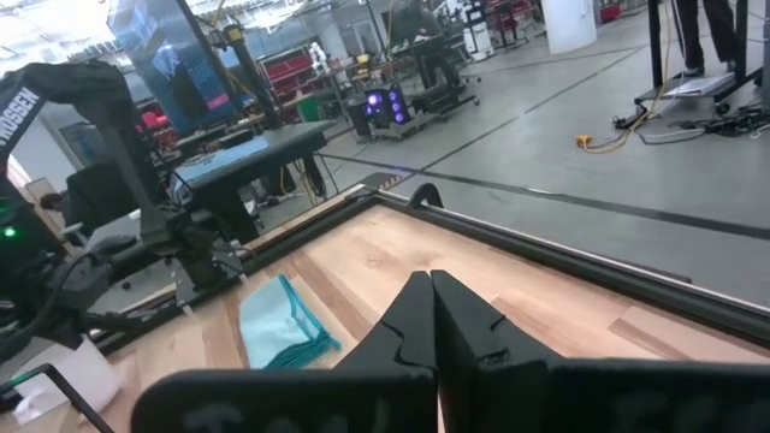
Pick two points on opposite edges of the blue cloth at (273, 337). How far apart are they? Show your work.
Real span ≈ 9.7 cm
Endpoints: (248, 357), (309, 310)
Span in pixels = sqrt((309 - 248)^2 + (357 - 310)^2) = 77 px
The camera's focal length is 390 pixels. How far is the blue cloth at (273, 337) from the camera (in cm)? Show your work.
Depth = focal length * real span / span in pixels = 390 * 9.7 / 77 = 49.1 cm
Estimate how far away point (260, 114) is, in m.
1.521
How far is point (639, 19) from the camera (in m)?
5.359
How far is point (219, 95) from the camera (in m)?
0.948
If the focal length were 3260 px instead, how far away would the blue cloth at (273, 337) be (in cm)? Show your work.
Depth = focal length * real span / span in pixels = 3260 * 9.7 / 77 = 410.7 cm
